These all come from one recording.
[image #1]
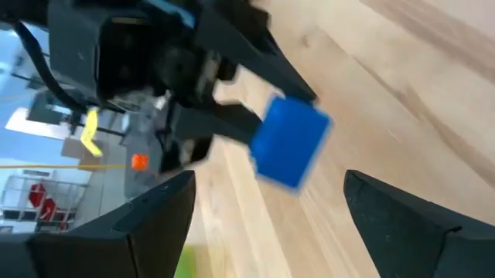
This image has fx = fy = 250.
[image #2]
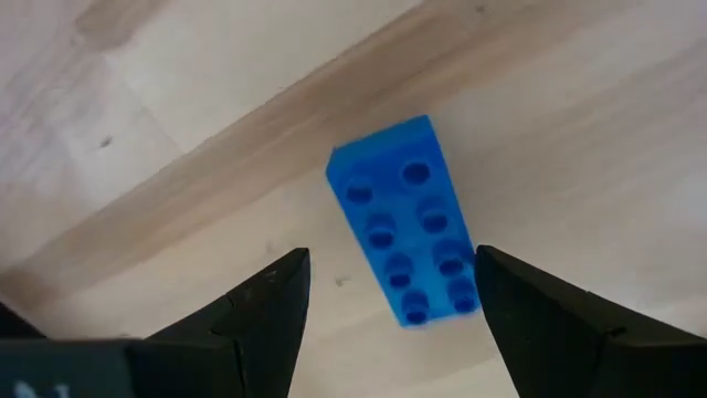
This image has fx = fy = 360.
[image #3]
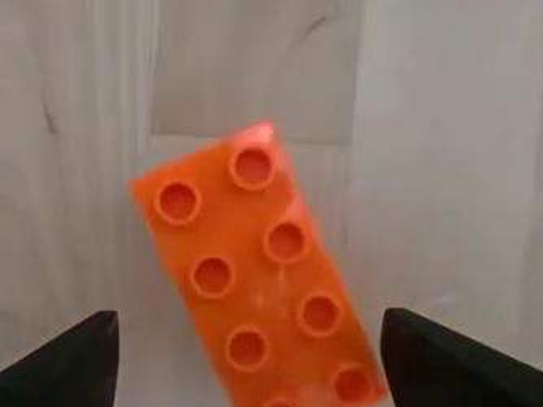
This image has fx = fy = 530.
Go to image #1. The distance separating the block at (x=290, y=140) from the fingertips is 2 cm.
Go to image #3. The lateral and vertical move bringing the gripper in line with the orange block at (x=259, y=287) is 0 cm right and 1 cm up.
